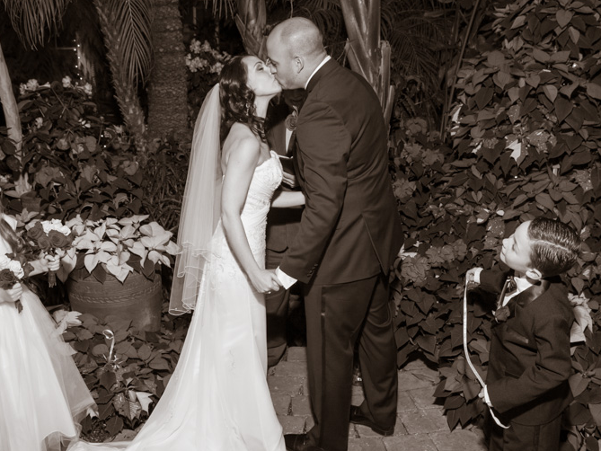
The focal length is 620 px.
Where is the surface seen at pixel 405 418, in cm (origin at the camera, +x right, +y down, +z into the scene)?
(65, 119, 380)

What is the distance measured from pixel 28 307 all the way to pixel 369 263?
6.01ft

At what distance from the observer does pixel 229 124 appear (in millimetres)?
3292

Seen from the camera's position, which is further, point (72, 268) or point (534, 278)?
point (72, 268)

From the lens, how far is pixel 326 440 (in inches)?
133

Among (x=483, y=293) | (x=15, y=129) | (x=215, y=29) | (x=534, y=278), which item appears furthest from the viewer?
(x=215, y=29)

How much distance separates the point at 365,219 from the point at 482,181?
1.24 meters

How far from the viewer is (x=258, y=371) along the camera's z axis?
3373mm

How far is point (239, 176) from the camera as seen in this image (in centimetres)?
314

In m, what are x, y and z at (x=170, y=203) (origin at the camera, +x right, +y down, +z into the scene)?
(-1.07, -0.18, 5.03)

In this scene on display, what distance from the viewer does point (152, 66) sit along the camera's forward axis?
5333 millimetres

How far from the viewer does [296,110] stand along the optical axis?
4139 mm

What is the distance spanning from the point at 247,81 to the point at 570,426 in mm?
2558

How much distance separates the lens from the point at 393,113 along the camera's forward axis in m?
5.85

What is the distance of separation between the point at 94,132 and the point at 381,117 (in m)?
2.68

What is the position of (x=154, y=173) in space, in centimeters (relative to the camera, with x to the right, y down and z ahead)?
(-120, -42, 506)

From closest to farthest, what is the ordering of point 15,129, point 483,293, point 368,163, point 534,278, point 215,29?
point 534,278, point 368,163, point 483,293, point 15,129, point 215,29

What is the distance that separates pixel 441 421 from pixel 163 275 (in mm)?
2501

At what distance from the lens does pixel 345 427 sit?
132 inches

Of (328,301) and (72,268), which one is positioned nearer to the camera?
(328,301)

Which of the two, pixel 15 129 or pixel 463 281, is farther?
pixel 15 129

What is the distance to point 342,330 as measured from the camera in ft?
10.7

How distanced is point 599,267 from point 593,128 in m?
0.83
